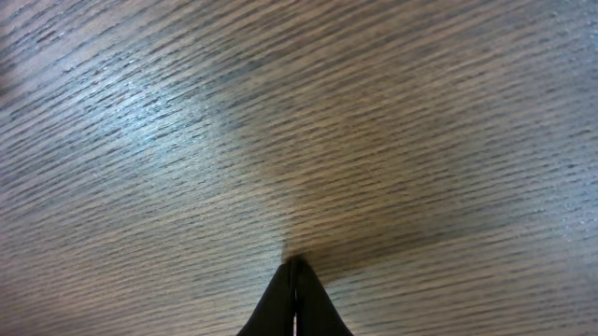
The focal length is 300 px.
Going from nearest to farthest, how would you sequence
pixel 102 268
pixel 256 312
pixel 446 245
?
pixel 256 312 < pixel 446 245 < pixel 102 268

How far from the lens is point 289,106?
0.077 metres

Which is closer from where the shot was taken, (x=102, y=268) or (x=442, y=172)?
(x=442, y=172)

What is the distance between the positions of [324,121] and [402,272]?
5.1 cm

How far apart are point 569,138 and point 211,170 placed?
90 mm

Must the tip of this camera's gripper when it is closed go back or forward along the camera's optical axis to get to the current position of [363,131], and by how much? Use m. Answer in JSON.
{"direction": "back", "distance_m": 0.018}

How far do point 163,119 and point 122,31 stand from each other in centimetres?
2.3

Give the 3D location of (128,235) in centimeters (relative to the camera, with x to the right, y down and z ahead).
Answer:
(-5.5, 2.2, 9.8)

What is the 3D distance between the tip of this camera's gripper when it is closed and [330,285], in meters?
0.011

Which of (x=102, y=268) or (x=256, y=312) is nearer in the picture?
(x=256, y=312)

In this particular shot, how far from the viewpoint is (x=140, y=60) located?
77mm

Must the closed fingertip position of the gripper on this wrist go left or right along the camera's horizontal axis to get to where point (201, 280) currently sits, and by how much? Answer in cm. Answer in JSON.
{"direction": "left", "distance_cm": 3.2}

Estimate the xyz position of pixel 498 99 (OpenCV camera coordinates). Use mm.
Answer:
(47, -16, 70)

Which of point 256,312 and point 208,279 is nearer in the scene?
point 256,312

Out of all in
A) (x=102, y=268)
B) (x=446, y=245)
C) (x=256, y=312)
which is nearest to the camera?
(x=256, y=312)

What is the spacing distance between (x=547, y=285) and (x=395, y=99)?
7.0cm

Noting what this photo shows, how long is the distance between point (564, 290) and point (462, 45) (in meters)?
0.076

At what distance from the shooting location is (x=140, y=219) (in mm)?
95

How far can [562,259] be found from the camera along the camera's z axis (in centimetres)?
8.2

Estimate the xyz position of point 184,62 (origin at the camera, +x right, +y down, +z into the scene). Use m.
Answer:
(-0.028, -0.026, 0.076)

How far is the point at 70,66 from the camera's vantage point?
80 mm

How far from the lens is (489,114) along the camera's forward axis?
2.79 inches

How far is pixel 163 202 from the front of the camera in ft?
0.301

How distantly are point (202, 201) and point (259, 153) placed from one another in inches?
0.94

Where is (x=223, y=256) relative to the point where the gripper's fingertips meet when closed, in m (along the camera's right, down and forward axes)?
(-0.023, -0.007, 0.002)

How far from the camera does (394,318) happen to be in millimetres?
97

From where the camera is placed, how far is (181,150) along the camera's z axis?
85 mm
